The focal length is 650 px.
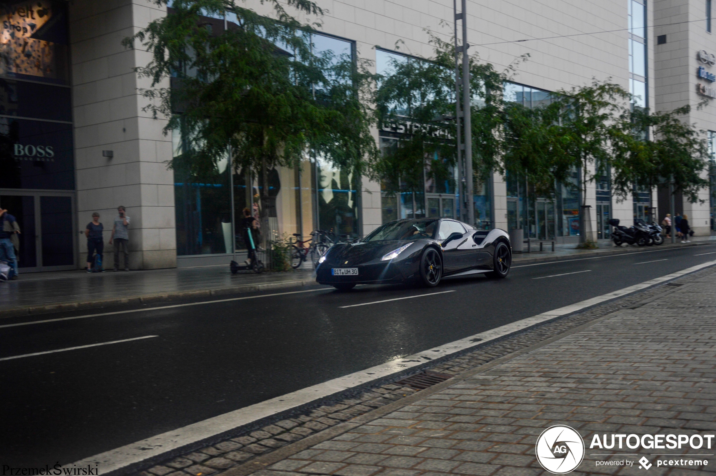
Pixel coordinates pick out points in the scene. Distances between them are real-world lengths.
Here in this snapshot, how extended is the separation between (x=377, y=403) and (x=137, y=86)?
17.2m

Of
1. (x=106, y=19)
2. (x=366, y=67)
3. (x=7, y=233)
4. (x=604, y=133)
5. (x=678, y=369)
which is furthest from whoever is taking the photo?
(x=604, y=133)

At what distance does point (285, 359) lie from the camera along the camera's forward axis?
235 inches

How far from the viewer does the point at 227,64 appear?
15852mm

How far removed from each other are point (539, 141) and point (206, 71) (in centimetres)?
1402

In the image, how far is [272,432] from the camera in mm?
3875

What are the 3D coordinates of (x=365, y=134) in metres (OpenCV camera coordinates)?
(0.20, -2.86, 17.81)

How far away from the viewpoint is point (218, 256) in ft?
70.8

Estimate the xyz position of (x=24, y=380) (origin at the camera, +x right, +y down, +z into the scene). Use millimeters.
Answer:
(-2695, 1149, 5238)

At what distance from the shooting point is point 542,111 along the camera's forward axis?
96.7 feet

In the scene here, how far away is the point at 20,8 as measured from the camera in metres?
19.9

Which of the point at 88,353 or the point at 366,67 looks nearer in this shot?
the point at 88,353

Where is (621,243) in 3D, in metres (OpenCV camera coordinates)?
(14.23, 0.32, 34.94)

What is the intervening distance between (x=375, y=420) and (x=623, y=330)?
12.9 ft

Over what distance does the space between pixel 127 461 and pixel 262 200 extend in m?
14.2

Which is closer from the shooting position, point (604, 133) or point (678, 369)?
point (678, 369)

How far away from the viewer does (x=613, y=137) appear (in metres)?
31.8

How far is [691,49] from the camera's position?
186 feet

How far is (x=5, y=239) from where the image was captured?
55.1 ft

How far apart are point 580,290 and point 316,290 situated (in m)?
4.95

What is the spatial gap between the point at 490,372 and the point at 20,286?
12.6m

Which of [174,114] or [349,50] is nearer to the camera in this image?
[174,114]

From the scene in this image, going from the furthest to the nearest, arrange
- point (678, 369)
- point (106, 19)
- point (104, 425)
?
point (106, 19), point (678, 369), point (104, 425)
